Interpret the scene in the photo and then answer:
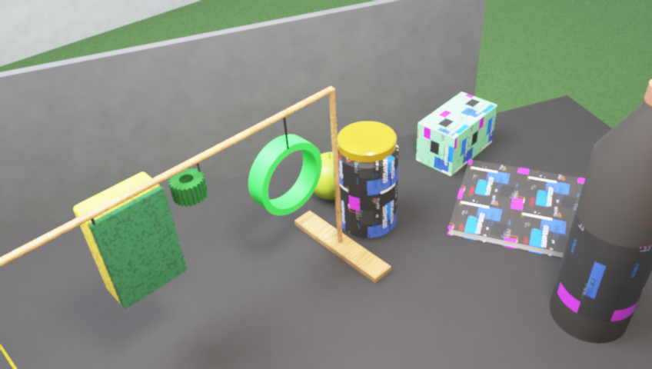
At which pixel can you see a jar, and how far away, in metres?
(368, 178), 0.752 metres

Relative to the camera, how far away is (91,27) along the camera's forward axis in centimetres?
315.5

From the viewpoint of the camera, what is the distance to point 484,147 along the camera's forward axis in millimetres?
975

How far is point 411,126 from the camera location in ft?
4.710

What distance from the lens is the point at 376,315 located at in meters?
0.721

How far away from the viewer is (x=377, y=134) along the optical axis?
76.2 cm

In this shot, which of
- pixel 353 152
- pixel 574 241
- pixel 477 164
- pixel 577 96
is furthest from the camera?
pixel 577 96

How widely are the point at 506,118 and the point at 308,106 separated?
0.447 meters

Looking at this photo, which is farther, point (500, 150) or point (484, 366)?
point (500, 150)

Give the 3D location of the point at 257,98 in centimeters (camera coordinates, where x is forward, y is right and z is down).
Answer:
(124.9, -14.7, -18.3)

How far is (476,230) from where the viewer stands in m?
0.809

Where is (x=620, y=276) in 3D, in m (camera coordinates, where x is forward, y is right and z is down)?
(0.602, 0.302, 0.094)

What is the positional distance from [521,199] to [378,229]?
0.722ft

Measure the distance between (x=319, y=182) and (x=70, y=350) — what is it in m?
0.390

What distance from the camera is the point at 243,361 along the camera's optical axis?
680 millimetres

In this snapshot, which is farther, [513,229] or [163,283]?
[513,229]

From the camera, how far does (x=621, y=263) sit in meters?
0.590

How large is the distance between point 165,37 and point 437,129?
8.343 feet
